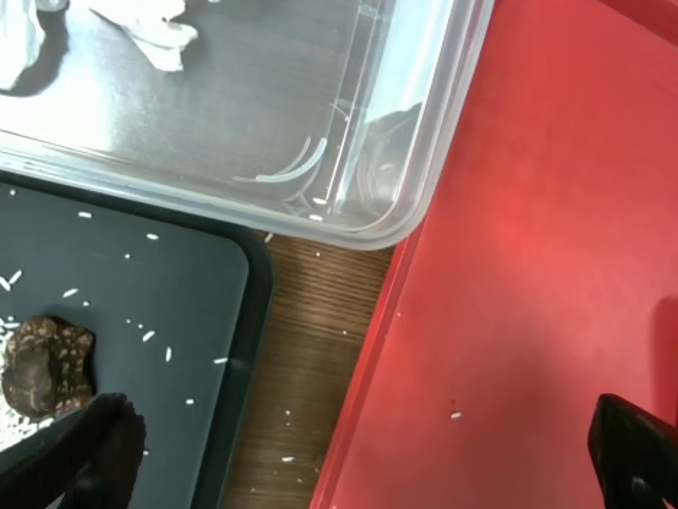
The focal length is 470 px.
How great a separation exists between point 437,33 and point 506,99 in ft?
0.396

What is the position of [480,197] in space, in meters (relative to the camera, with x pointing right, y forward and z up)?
(0.076, 0.248, 0.031)

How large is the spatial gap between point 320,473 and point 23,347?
0.150 m

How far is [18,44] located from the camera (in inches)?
7.22

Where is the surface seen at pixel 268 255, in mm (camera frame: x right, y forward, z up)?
(-34, 230, 0)

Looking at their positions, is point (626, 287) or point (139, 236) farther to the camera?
point (626, 287)

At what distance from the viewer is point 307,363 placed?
0.240 m

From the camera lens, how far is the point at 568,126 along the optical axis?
25.4 centimetres

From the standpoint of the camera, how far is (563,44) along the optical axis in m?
0.249

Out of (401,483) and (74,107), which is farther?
(401,483)

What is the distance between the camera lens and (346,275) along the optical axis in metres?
0.240

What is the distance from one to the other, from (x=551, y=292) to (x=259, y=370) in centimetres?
16.7

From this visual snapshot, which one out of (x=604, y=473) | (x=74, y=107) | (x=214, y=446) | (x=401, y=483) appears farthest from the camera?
(x=401, y=483)

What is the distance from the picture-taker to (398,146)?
6.10 inches

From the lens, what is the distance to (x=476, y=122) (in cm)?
24.4

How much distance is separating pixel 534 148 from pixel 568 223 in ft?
0.158

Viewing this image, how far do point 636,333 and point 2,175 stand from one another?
343 mm

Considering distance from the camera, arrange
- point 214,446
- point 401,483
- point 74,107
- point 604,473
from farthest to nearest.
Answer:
point 401,483
point 214,446
point 74,107
point 604,473

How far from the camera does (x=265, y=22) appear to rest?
218 mm

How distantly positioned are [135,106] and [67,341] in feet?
0.346

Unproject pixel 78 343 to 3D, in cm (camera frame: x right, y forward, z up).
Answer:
(-11.2, 20.7, -3.8)

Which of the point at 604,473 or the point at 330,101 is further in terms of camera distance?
the point at 330,101

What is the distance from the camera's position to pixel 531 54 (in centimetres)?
24.6
